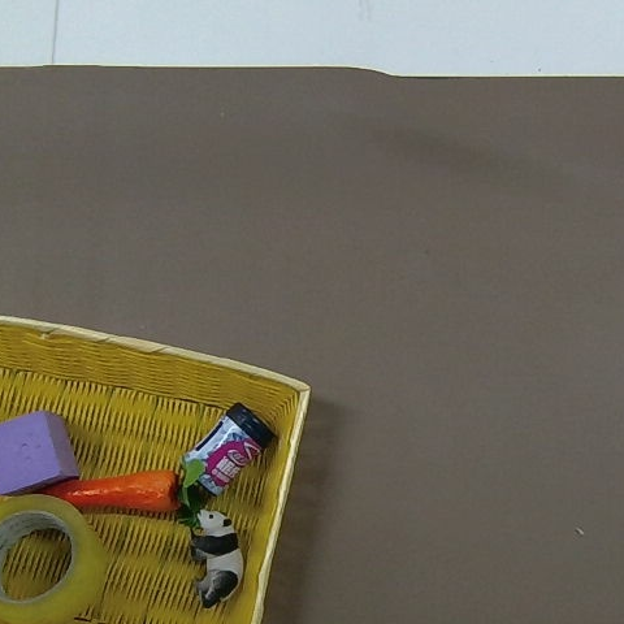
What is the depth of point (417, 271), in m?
0.90
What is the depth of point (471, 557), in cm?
85.9
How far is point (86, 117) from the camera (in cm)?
92.4
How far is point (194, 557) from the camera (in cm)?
84.6
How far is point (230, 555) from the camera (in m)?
0.82
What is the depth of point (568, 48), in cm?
93.8
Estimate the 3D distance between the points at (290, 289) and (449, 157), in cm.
21.3
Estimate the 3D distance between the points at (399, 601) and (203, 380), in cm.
28.3
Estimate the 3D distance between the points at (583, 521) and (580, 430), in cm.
9.0
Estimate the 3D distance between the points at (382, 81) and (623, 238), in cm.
29.6
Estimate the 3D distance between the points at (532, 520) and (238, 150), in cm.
48.4
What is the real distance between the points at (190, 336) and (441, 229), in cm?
27.5
